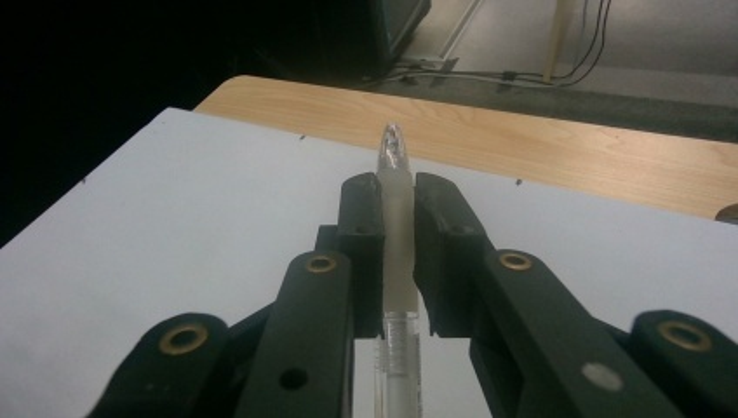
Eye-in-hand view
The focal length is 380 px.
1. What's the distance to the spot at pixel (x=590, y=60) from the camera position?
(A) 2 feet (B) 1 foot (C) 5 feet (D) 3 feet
C
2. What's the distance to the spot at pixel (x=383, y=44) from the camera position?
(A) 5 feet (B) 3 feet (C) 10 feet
A
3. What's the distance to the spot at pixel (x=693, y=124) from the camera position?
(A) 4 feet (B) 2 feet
A
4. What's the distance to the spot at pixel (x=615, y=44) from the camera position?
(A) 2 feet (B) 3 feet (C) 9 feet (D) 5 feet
D
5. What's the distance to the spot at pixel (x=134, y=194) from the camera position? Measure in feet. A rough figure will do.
1 foot.
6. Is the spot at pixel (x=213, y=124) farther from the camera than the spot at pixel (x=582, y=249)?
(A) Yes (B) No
A
